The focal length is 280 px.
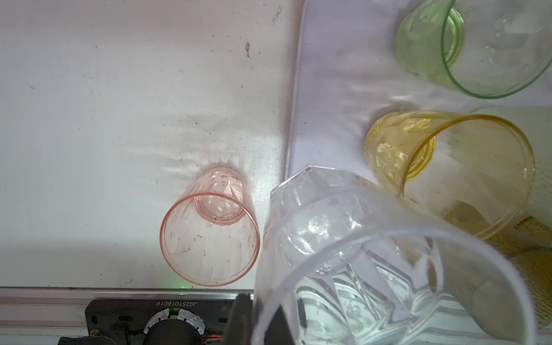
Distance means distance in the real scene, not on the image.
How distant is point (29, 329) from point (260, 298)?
0.380m

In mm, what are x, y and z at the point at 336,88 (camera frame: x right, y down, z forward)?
(53, -71, 247)

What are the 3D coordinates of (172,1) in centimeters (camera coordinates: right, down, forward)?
(-8.6, -13.3, 21.5)

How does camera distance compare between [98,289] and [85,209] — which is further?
[98,289]

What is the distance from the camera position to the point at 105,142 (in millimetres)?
248

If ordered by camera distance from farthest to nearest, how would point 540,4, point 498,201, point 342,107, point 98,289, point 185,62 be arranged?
point 98,289, point 342,107, point 185,62, point 498,201, point 540,4

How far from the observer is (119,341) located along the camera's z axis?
29.5cm

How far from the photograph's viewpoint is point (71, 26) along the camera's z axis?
8.45 inches

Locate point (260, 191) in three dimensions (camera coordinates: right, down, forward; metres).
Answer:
(-0.016, 0.016, 0.273)

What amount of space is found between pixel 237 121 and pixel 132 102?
0.315 feet

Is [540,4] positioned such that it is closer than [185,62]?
Yes

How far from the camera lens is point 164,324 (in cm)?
28.8

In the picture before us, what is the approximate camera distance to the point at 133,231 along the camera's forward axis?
0.913 feet

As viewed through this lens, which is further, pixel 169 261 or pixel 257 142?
pixel 257 142

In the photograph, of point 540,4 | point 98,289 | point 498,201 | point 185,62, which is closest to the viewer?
point 540,4

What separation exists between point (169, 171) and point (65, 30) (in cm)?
14.3

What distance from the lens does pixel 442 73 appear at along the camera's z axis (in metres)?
0.178

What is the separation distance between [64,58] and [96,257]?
0.621 feet

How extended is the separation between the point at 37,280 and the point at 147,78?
9.73 inches

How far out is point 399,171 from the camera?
7.34 inches

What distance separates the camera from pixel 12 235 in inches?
10.69

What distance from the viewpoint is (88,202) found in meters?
0.265

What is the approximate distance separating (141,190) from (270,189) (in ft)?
0.418
